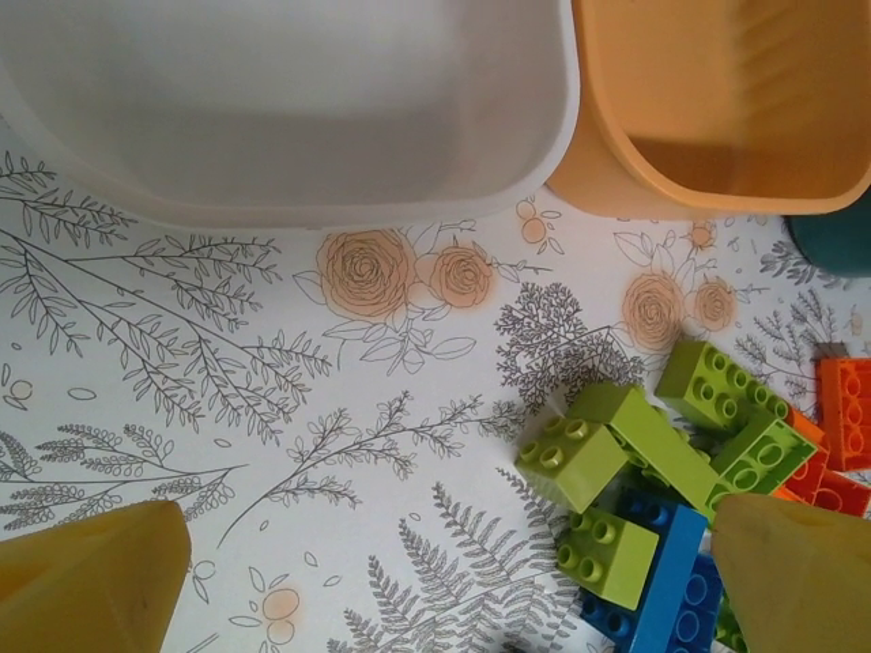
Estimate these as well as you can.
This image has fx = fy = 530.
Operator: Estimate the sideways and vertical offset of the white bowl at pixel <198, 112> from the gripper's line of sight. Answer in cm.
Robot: left 9.0 cm, up 5.9 cm
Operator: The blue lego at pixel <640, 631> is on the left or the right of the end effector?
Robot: right
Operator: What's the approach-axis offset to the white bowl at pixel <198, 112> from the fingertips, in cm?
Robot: 13.5 cm
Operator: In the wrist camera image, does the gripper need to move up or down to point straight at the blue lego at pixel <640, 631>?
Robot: down
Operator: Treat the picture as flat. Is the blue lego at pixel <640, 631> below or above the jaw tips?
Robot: below
